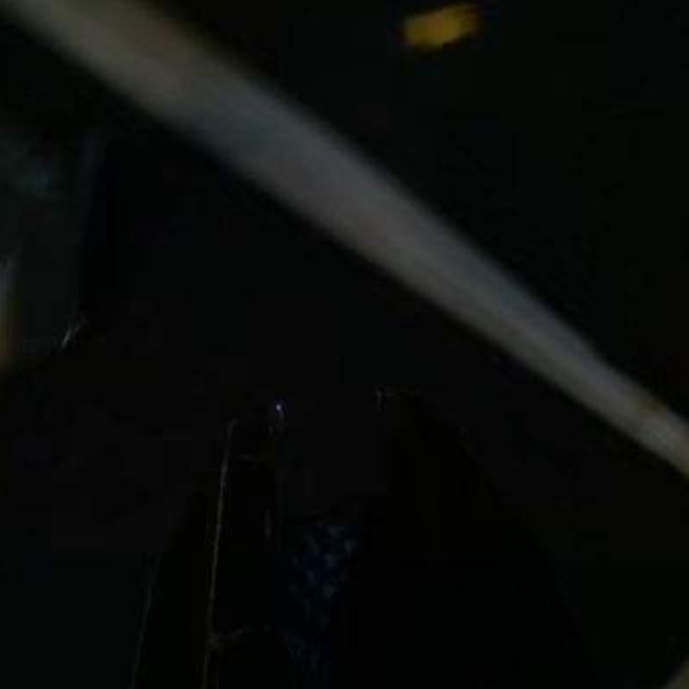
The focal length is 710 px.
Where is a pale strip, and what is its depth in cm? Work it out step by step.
Location: (292, 170)
Opposite edges: (324, 229), (370, 161)
Size in pixels = sqrt((370 - 324)^2 + (229 - 161)^2) = 82 px
True size ≈ 6.5 cm
Depth = focal length * true size / size in pixels = 710 * 6.5 / 82 = 56.3 cm
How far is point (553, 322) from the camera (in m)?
0.590
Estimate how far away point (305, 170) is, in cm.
56.5
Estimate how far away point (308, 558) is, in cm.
7.7
